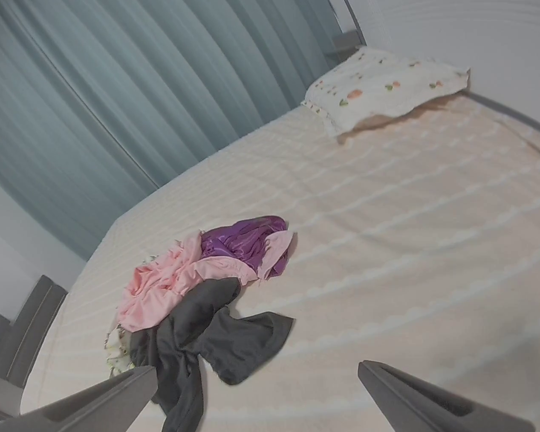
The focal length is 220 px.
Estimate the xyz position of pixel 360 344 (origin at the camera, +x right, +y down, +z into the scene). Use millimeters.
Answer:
(111, 147, 223)

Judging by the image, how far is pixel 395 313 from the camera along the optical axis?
232mm

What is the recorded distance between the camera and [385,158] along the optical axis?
467 mm

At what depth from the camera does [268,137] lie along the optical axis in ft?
3.16

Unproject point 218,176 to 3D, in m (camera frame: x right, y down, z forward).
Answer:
(-0.207, -0.164, 0.901)

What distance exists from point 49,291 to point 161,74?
7.942 ft

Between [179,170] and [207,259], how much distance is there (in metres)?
1.48

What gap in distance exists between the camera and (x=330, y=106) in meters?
0.71

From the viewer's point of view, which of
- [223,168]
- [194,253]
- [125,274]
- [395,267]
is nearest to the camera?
[395,267]

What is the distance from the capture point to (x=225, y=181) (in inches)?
32.25

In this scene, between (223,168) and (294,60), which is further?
(294,60)

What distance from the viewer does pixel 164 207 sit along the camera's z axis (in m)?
0.99

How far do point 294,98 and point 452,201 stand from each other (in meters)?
1.37

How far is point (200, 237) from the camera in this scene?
0.45 m

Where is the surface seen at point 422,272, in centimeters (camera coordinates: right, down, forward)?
(20.1, 6.6, 25.3)

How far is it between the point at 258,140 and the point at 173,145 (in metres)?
0.87

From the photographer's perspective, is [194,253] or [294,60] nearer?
[194,253]

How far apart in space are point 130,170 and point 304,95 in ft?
4.71

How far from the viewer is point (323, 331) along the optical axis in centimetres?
25.8

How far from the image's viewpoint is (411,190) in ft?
1.20

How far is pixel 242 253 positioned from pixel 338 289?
7.19 inches

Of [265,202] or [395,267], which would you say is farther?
[265,202]

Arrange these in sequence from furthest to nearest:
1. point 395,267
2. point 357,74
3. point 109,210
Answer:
point 109,210, point 357,74, point 395,267
